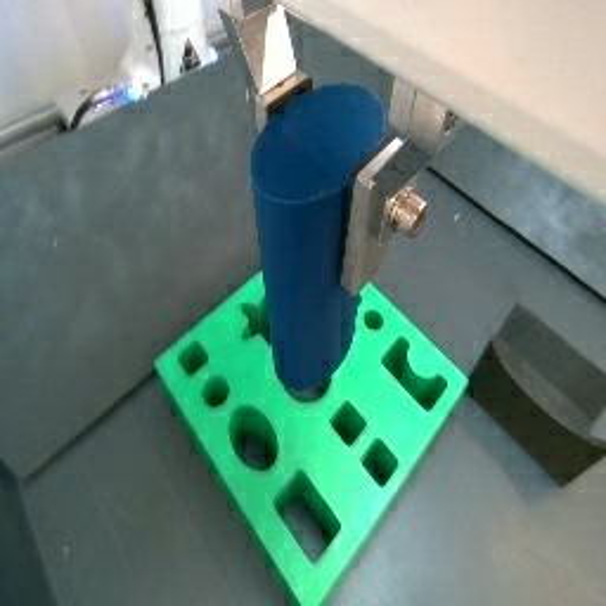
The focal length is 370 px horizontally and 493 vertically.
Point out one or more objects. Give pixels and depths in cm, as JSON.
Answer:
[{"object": "block", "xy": [308, 429], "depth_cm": 34.7}]

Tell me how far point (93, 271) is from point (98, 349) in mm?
63

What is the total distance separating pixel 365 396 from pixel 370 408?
0.40 inches

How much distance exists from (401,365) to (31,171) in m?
0.377

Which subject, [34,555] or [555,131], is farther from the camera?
[34,555]

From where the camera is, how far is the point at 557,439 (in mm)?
356

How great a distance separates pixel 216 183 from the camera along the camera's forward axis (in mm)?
443

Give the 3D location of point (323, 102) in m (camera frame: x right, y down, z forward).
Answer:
(0.010, -0.054, 0.132)

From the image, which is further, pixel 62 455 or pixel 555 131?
pixel 62 455

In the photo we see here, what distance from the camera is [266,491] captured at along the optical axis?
0.319 m

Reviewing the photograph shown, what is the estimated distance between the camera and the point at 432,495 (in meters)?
0.367

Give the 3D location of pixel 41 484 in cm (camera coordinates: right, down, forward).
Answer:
(-25.4, 13.4, 36.6)

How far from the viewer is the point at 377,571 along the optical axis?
33.5 centimetres

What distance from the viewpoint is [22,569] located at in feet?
1.011

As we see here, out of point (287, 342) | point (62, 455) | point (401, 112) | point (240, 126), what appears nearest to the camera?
point (401, 112)

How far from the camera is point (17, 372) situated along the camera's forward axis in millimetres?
334

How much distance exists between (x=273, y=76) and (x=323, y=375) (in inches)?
3.95

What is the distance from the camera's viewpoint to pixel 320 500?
0.324m
